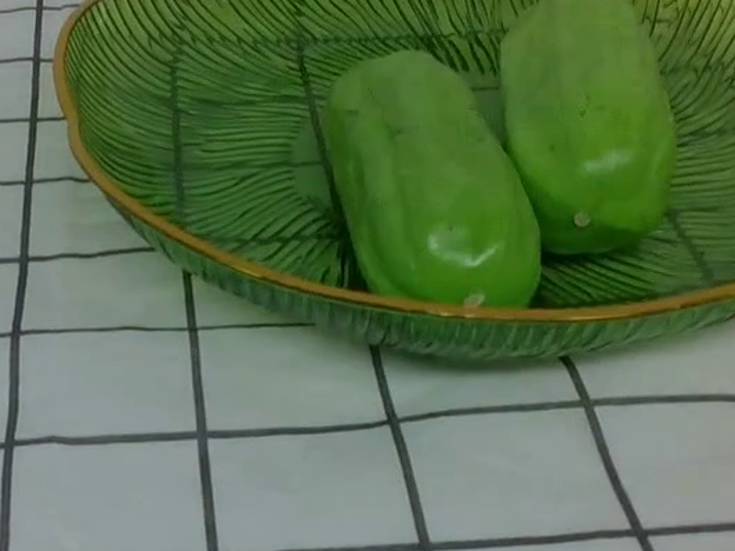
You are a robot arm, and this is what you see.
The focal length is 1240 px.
Query: Is a green plate in the frame?
Result: yep
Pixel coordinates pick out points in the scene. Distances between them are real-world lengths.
Query: Distance from the point at 140,58 to the point at 97,256?
Result: about 8.9 cm
Query: Tell me whether the point at 184,65 is closer to the camera than the point at 651,431.
Result: nope
